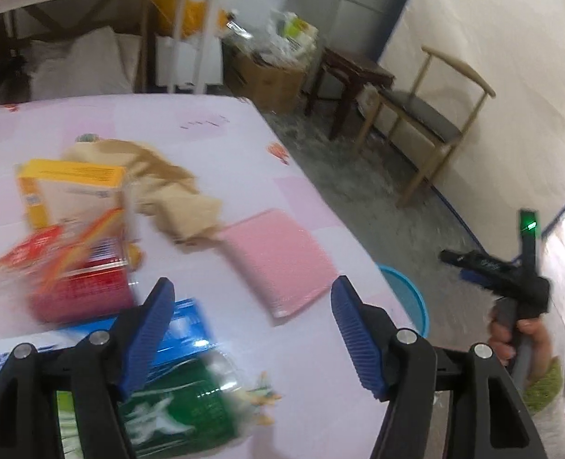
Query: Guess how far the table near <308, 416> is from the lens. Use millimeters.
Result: 204
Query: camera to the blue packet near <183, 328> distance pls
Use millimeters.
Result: 192
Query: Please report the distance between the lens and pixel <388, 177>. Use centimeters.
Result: 140.7
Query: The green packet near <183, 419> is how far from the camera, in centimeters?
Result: 12.7
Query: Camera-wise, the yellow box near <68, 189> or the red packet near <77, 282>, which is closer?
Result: red packet
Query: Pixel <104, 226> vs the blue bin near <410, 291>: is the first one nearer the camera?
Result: Yes.
